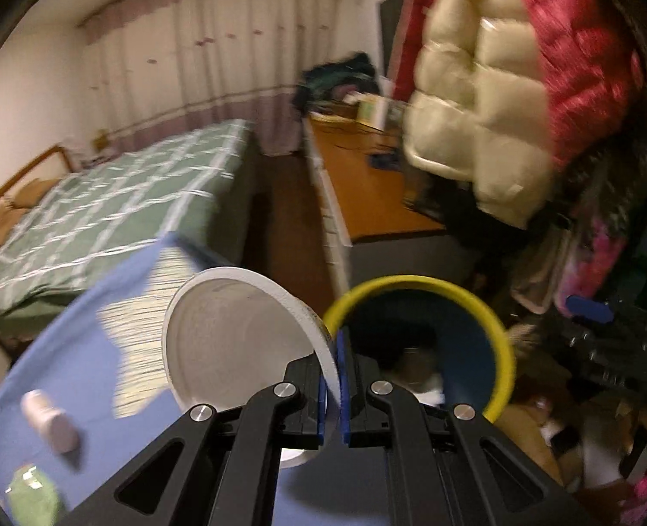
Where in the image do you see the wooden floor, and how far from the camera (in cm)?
(287, 231), 175.3 cm

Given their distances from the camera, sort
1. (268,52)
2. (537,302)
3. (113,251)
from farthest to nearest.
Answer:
(268,52) > (113,251) > (537,302)

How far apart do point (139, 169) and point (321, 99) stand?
1.38m

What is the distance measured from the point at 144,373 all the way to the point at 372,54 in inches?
98.61

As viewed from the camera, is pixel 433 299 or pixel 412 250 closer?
pixel 433 299

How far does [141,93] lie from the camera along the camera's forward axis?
1.95 m

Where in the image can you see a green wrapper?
[32,503]

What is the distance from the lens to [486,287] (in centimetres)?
59.4

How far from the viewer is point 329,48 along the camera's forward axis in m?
2.14

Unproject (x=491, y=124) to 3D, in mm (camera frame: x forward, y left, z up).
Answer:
(263, -219, 185)

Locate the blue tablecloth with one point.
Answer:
(93, 378)

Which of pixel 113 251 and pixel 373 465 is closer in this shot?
pixel 373 465

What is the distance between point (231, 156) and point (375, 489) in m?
1.43

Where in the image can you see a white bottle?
(49,421)

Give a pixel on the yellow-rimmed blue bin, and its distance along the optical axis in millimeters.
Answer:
(500, 330), 275 millimeters

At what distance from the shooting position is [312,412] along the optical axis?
0.07m

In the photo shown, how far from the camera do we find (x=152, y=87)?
1.95 metres

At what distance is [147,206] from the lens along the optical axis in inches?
33.16

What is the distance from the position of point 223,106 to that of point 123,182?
64.50 inches

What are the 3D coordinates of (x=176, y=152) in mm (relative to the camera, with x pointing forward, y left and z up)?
(1383, 922, 700)

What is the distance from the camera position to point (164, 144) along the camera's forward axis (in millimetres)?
1623

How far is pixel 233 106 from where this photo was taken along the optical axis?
232.0 centimetres
